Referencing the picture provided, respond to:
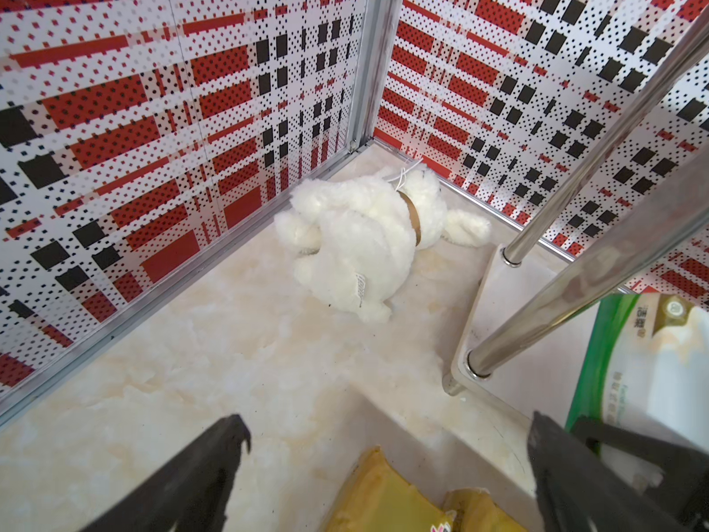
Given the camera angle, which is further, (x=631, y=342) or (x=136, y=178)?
(x=136, y=178)

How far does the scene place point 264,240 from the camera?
40.8 cm

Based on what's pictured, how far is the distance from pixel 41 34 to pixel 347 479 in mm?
380

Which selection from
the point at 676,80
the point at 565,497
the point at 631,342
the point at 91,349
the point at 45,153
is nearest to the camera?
the point at 565,497

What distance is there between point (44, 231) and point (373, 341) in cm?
31.1

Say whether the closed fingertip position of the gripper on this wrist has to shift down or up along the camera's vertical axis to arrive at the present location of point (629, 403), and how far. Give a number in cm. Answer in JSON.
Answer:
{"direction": "down", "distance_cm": 2.4}

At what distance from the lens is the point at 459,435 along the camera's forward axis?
312 mm

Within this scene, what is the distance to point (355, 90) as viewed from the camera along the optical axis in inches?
21.35

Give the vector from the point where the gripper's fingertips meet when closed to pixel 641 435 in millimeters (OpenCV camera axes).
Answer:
(140, 33, 47)

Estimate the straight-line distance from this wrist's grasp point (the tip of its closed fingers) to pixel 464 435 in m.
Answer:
0.271

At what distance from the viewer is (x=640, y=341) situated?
0.166 m

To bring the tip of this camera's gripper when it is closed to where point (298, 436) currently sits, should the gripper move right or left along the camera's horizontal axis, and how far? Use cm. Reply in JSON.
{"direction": "left", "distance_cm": 6.1}

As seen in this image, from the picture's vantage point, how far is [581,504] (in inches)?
2.56

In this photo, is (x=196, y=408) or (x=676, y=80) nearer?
(x=676, y=80)

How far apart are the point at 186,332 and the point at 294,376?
12.0 centimetres

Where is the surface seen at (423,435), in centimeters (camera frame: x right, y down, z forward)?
(7.3, 16.5, 30.7)

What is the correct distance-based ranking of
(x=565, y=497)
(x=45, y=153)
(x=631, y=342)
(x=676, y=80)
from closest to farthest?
(x=565, y=497) < (x=631, y=342) < (x=676, y=80) < (x=45, y=153)

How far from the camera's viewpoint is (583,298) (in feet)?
0.562

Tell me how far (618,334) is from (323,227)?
24.6 centimetres

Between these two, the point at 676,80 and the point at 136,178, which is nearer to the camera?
the point at 676,80

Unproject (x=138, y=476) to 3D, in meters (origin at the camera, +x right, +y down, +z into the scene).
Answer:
(-0.173, 0.160, 0.260)

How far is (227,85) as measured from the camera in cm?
33.2

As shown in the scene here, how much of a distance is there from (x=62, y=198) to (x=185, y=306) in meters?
0.132

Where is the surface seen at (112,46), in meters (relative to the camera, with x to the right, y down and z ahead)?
(-0.179, -0.153, 0.237)

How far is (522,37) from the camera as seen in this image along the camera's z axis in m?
0.398

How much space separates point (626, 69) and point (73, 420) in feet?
2.286

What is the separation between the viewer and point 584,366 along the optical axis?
0.668 ft
